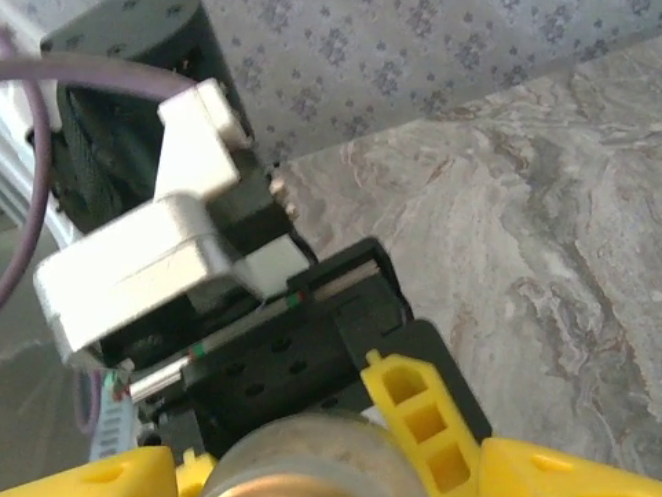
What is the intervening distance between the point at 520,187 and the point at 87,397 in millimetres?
490

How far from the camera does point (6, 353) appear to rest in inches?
23.49

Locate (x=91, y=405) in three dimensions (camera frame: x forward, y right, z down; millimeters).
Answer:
(513, -234, 153)

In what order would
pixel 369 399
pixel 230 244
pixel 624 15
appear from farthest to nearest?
pixel 624 15
pixel 369 399
pixel 230 244

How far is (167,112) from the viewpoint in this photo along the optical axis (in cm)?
13.5

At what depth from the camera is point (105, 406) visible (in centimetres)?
50.8

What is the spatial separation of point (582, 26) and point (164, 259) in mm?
784

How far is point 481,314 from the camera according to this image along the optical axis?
47.1 centimetres

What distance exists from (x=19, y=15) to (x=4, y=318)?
476 millimetres

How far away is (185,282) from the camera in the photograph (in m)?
0.110

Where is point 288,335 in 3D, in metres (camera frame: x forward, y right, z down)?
(0.167, -0.013, 0.027)

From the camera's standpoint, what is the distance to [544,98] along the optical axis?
0.665m

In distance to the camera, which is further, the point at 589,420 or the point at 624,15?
the point at 624,15

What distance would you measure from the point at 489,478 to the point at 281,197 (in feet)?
0.244

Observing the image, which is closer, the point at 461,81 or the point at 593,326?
the point at 593,326

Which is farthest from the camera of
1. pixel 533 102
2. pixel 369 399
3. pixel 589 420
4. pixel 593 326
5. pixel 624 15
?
pixel 624 15

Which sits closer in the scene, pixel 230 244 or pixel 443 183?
pixel 230 244

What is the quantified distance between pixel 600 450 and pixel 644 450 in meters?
0.027

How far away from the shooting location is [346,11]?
670 mm

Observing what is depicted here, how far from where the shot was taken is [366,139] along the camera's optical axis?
2.301 ft

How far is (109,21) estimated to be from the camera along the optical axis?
0.633 feet

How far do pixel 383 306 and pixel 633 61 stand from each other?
66.8 centimetres

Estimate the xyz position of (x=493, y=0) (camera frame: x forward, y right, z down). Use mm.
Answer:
(689, 205, -313)
